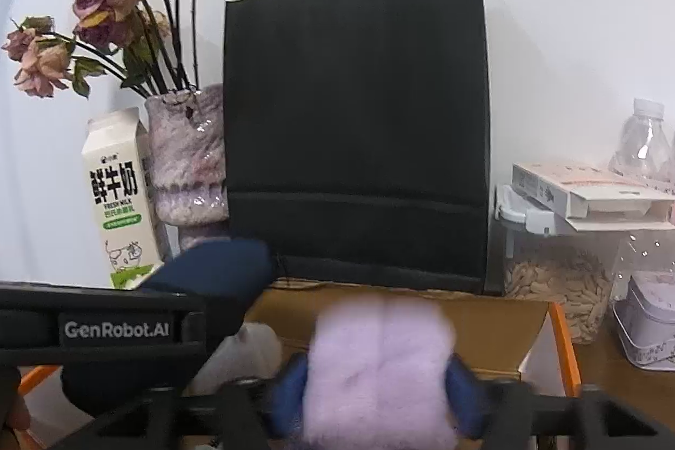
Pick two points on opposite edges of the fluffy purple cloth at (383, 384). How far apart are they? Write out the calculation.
Real size ≈ 4.0 cm
Edges: (307, 384), (444, 384)
Size in pixels = 444 − 307 = 137 px
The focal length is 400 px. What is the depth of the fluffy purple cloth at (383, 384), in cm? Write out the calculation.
Depth = focal length × real size / size in pixels = 400 × 4.0 / 137 = 11.7 cm
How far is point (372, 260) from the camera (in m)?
0.360
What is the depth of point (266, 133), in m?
0.348
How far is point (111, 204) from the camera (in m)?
0.379
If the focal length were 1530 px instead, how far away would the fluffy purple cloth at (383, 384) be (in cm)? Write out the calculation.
Depth = focal length × real size / size in pixels = 1530 × 4.0 / 137 = 44.7 cm
